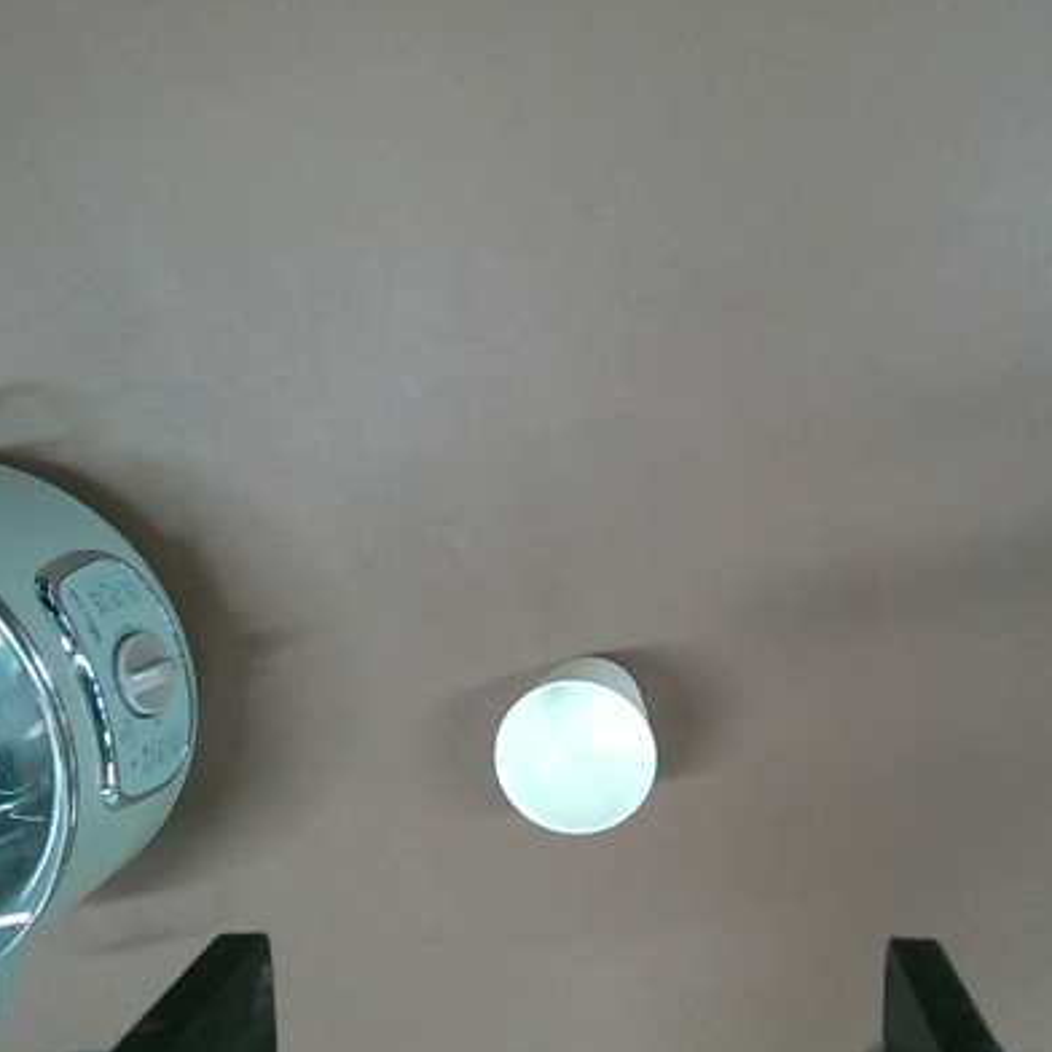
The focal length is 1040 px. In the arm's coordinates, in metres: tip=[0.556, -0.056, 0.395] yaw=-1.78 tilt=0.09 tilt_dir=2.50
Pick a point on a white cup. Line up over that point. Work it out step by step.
White cup: pixel (572, 750)
Where the gripper would land: (654, 588)
Offset right in the picture ≈ -0.038 m
Offset up in the picture ≈ -0.063 m
Picture right, in the arm's axes = (cos(yaw), sin(yaw)) = (cos(-1.78), sin(-1.78)) = (-0.208, -0.978)
Picture up, in the arm's axes = (-sin(yaw), cos(yaw)) = (0.978, -0.208)
Move = offset right × picture right + offset up × picture up = -0.038 × (-0.208, -0.978) + (-0.063) × (0.978, -0.208) = (-0.054, 0.050) m
Target = tip + move = (0.556, -0.056) + (-0.054, 0.050) = (0.502, -0.006) m
Length of the move = √((-0.054)² + 0.050²) = 0.074 m
Lined up already (within 0.02 m)? 0.074 ≥ 0.02, so no
